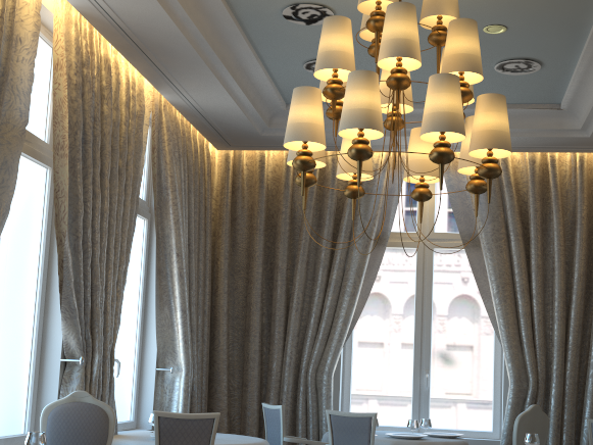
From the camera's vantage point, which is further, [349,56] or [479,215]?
[479,215]

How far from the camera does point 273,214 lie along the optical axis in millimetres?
10988

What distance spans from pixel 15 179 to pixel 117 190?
68.3 inches

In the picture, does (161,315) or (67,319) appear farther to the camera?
(161,315)

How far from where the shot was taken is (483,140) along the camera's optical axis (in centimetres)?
534

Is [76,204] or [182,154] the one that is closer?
[76,204]

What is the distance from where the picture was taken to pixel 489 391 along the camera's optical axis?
54.6 ft

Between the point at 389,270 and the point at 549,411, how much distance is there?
25.2 feet

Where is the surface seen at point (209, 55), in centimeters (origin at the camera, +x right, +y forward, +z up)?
(-75, 792, 145)

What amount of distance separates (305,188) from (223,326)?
16.4 feet

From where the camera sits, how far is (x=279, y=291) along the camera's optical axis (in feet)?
34.7

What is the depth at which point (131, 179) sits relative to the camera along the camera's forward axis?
812 centimetres

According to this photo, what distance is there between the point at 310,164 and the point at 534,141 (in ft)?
17.1

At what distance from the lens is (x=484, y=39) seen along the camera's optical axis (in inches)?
306

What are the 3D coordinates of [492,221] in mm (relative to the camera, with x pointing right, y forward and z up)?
(2237, 10299, 5)

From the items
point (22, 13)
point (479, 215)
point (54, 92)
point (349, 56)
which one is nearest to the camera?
point (349, 56)

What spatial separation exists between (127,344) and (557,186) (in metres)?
5.12

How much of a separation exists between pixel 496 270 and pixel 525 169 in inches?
51.7

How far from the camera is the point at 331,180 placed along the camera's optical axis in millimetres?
10761

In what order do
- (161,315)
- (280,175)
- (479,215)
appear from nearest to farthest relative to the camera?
(161,315) < (479,215) < (280,175)

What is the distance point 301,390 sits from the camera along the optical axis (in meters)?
10.3

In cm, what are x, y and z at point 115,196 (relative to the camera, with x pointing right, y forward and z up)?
(-154, 776, 22)

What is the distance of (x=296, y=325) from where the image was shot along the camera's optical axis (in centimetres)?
1042
